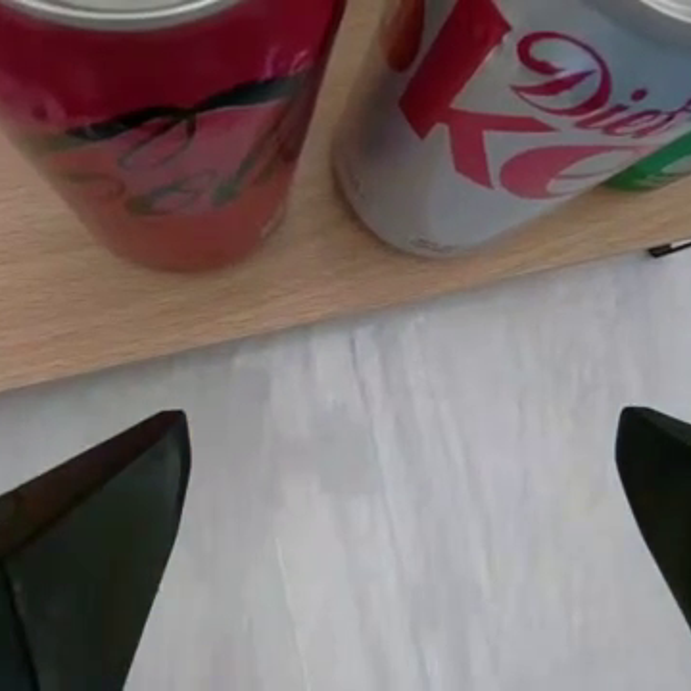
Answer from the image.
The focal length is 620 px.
Q1. To guard the red can at pixel (146,116) against a sideways collision with the Diet Coke can at pixel (540,96), on which side of the red can at pixel (146,116) should a bumper go, right or left?
A1. Right.

Q2. If a reach ended at the red can at pixel (146,116) instead of the Diet Coke can at pixel (540,96), which way must the arm go to fix it, right or left?
A2. Right.

